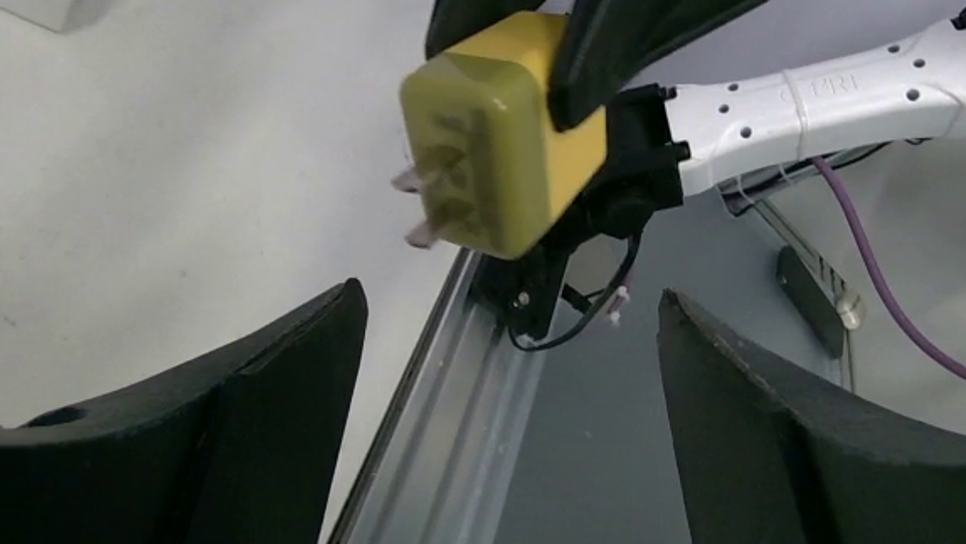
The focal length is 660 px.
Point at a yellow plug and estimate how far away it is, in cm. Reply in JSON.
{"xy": [497, 144], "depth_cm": 12.4}
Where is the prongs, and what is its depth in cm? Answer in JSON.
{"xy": [424, 177], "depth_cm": 13.5}
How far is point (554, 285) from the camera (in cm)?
50.7
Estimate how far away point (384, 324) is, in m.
0.417
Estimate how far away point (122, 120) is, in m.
0.355
